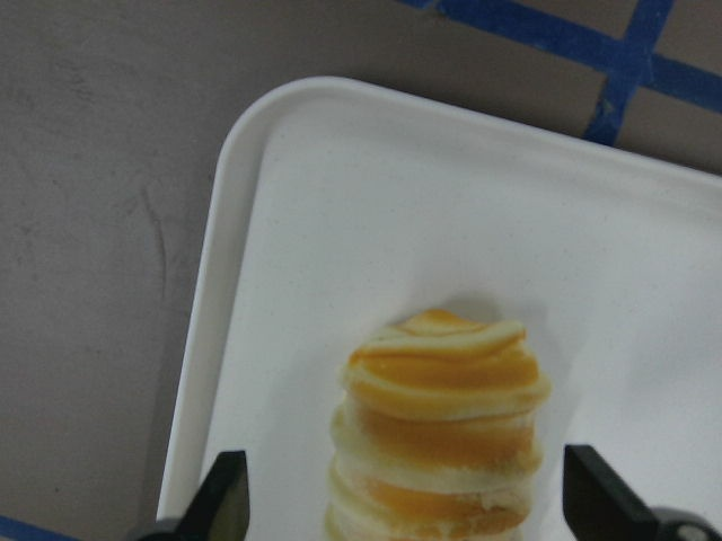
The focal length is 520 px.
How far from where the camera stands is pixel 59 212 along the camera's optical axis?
18.0cm

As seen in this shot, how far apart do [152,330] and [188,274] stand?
0.086 ft

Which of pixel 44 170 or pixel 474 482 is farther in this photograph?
pixel 44 170

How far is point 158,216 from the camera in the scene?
0.178 metres

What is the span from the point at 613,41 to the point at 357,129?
8.1 centimetres

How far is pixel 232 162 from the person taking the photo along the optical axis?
6.40 inches

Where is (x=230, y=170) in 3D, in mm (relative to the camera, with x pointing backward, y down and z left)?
(-164, -31, 41)

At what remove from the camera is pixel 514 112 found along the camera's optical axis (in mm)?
163

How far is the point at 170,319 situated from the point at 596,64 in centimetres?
16.3

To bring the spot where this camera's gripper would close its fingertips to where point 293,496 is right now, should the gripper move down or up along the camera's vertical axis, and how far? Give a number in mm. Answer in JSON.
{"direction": "down", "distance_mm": 29}

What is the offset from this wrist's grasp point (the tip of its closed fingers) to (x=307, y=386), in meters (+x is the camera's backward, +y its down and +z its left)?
(-0.029, -0.016, 0.032)

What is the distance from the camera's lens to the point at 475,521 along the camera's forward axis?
154 millimetres

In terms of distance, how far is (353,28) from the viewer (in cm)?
15.9

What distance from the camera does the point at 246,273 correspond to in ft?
0.587

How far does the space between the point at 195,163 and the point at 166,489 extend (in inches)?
4.65

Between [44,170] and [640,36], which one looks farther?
[44,170]

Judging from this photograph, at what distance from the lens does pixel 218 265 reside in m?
0.175

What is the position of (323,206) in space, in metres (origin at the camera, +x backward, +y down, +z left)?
(-0.172, -0.021, 0.013)

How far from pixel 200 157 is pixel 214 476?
0.326 ft

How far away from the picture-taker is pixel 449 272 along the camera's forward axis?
17.6cm

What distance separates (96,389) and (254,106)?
0.402ft

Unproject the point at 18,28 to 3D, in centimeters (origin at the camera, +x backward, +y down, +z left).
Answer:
(-16.5, -7.7, 10.9)

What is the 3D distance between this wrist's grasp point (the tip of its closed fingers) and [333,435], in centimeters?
2.2

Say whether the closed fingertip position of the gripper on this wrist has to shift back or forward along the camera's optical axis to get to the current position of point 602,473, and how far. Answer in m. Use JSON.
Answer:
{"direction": "back", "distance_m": 0.034}
